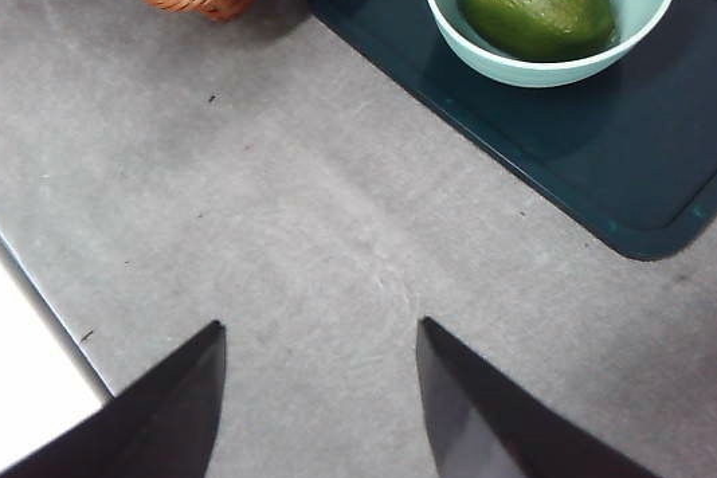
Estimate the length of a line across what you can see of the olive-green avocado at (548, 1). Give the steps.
Physical span ≈ 7.4 cm
Endpoints: (459, 1), (608, 1)
Span in pixels = 608 − 459 = 149 px
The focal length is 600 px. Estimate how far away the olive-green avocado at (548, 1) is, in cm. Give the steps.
Depth = focal length × physical span ÷ span in pixels = 600 × 7.4 ÷ 149 = 29.8 cm
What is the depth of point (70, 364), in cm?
33.8
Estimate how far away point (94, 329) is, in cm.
34.3
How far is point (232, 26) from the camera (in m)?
0.395
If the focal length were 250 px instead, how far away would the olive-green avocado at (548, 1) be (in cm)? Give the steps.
Depth = focal length × physical span ÷ span in pixels = 250 × 7.4 ÷ 149 = 12.4 cm
